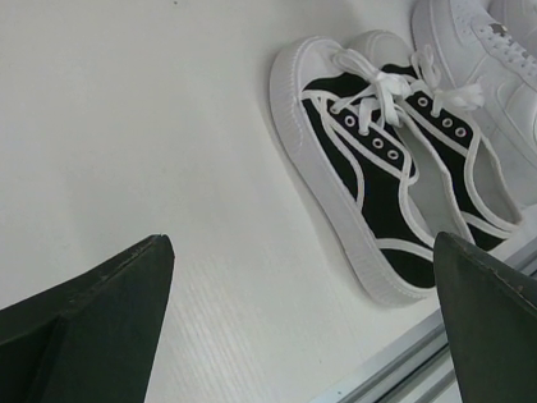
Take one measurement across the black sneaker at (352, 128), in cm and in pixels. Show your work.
True size ≈ 23.7 cm
Endpoints: (312, 37), (427, 296)
Size in the image = √((427 − 312)² + (296 − 37)²) = 283 px
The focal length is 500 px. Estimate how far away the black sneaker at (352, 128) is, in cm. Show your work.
Distance = focal length × true size / size in the image = 500 × 23.7 / 283 = 41.9 cm
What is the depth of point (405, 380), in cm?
42.1
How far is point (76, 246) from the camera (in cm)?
31.4
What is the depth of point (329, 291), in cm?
40.7
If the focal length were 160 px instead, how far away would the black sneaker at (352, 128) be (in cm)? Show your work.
Distance = focal length × true size / size in the image = 160 × 23.7 / 283 = 13.4 cm
